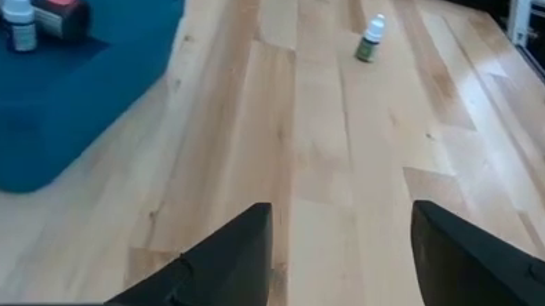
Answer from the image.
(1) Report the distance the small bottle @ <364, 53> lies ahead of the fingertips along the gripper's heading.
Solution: 37.5 centimetres.
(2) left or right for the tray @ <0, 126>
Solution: Left.
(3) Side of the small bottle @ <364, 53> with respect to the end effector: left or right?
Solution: Right.
